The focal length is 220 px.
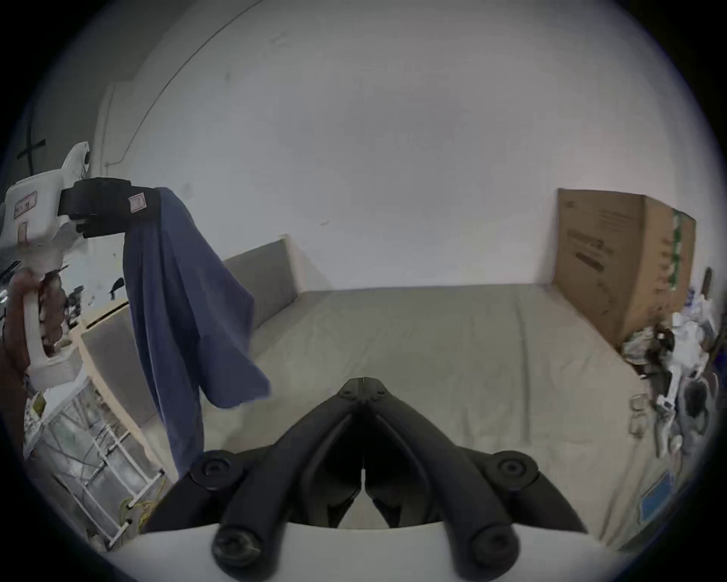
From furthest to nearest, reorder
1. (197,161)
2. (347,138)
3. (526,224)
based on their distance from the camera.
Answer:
1. (197,161)
2. (347,138)
3. (526,224)

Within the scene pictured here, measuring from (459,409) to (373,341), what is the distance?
38.0 cm

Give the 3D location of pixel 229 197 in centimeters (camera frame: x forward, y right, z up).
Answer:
(126.5, -97.1, 68.1)

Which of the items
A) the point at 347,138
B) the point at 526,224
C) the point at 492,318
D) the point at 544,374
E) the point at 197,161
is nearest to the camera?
the point at 544,374

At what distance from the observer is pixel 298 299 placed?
4.104 ft

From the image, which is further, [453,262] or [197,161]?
[197,161]

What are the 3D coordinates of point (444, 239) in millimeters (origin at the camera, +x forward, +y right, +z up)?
(990, 399, 254)

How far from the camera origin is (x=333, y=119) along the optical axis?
88.4 cm

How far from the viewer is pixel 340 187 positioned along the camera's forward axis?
103.6cm

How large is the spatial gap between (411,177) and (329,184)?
0.431 metres

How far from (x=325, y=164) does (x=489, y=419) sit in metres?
1.243

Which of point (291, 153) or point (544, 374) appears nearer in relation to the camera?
point (544, 374)

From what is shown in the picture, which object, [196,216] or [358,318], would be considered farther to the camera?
[196,216]

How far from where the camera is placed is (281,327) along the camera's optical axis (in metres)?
0.933

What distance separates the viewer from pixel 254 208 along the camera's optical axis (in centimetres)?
123.8

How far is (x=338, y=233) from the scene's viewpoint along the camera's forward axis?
3.755 ft

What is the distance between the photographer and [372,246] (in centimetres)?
111.9

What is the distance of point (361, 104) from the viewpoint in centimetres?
81.5

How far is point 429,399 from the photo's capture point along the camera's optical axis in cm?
45.6

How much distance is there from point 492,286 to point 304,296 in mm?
1052

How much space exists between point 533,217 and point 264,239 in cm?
157.9

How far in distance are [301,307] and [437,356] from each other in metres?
0.762

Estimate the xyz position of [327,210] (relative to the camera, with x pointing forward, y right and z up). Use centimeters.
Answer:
(111.1, -19.5, 43.9)
